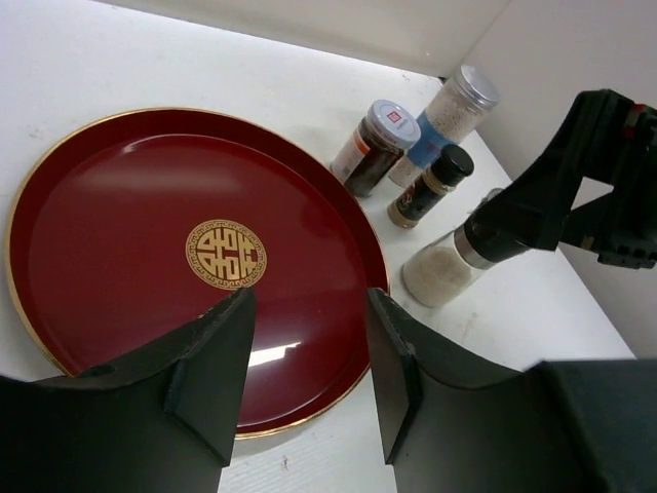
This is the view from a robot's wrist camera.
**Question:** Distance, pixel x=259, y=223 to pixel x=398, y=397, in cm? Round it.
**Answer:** approx. 31 cm

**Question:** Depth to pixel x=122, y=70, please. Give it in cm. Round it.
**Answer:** approx. 41 cm

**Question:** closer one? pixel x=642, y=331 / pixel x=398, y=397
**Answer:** pixel x=398, y=397

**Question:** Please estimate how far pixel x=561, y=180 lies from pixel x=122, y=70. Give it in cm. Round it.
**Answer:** approx. 41 cm

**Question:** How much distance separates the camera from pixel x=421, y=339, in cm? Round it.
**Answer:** approx. 9 cm

